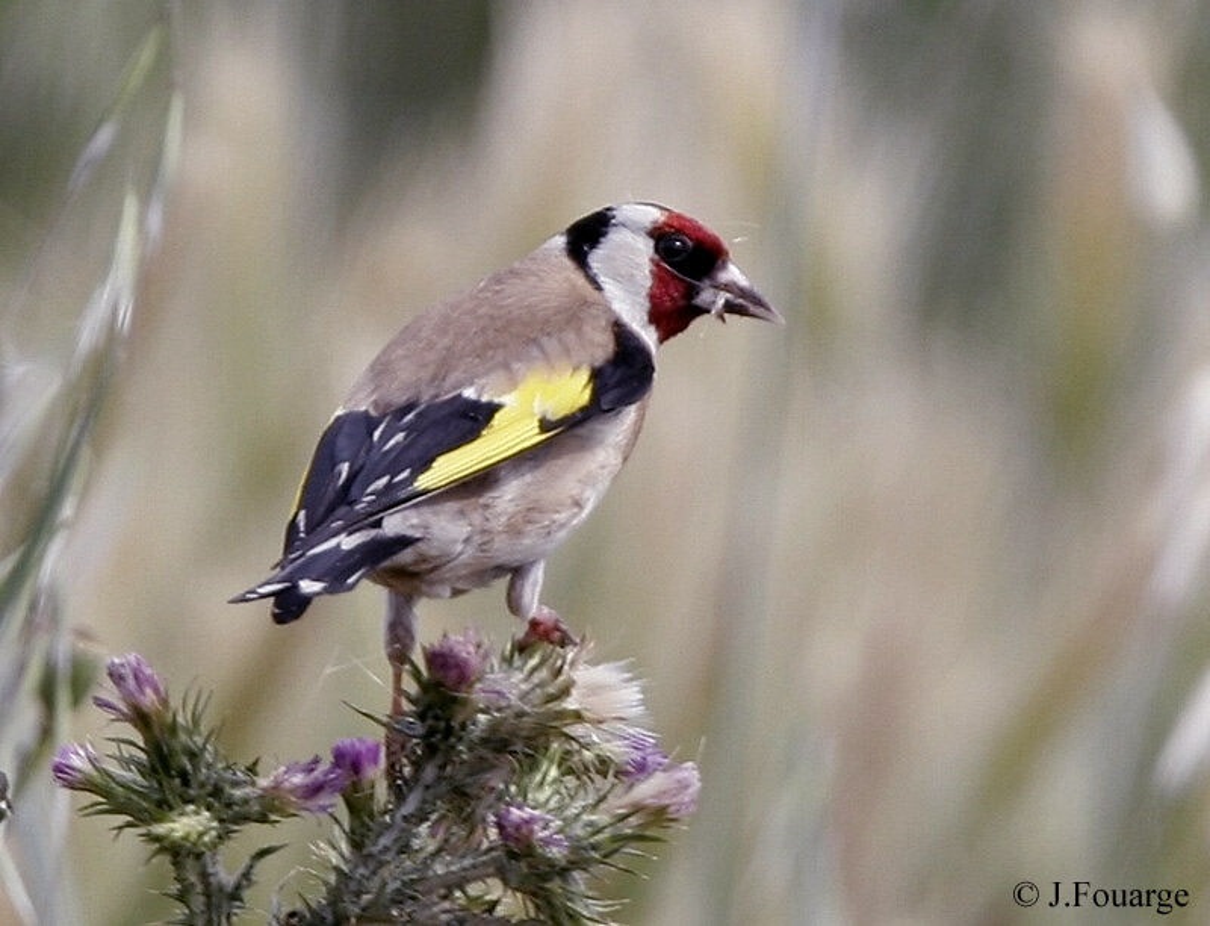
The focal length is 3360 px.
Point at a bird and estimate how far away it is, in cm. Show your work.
Pixel: (499, 419)
Edges: (277, 619), (699, 224)
Apparent size = sqrt((699 - 277)^2 + (619 - 224)^2) = 578 px
Actual size: about 9.5 cm
Distance = focal length * actual size / apparent size = 3360 * 9.5 / 578 = 55.2 cm
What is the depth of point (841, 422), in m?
0.741
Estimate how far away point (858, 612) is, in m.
0.715
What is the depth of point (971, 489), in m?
0.701
